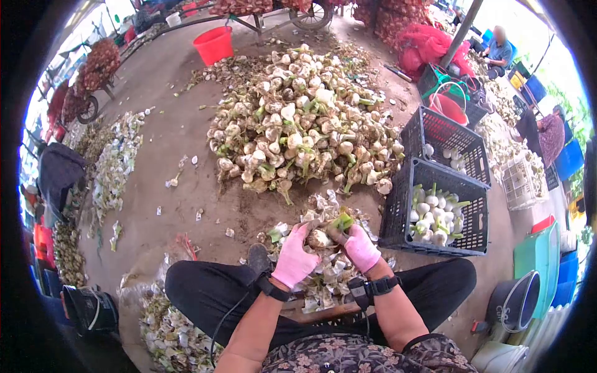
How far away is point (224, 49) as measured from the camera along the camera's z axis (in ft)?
3.352

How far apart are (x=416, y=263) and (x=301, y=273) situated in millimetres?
601

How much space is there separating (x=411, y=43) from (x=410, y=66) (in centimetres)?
21.4

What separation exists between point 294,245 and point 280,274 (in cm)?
6.2

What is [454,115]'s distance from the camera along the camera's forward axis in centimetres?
77.8

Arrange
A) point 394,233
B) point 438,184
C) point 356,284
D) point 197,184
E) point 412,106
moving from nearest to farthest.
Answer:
1. point 356,284
2. point 394,233
3. point 438,184
4. point 197,184
5. point 412,106

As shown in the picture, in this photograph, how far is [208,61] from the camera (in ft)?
3.373

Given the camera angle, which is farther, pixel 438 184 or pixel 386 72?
pixel 386 72

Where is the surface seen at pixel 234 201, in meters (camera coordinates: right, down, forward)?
(-0.313, 0.075, 0.754)

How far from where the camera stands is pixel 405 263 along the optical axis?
67.5 centimetres

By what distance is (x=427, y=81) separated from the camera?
96.1cm

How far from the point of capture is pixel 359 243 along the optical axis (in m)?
0.350

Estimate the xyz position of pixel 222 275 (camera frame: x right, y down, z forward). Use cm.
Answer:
(-18.3, 19.3, 33.7)

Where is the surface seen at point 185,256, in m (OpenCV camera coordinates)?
(-0.521, 0.306, 0.634)

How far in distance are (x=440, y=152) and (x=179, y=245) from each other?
134.8cm

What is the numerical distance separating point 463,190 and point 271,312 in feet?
2.808

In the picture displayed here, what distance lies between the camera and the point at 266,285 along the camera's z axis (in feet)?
1.002

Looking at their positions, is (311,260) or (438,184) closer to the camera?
(311,260)

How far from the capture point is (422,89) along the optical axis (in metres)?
1.021

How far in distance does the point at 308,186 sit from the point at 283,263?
0.472 meters

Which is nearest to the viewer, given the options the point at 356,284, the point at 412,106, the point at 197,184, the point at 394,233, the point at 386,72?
the point at 356,284

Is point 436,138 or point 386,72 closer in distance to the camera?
point 436,138

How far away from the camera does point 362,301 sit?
33.4 cm
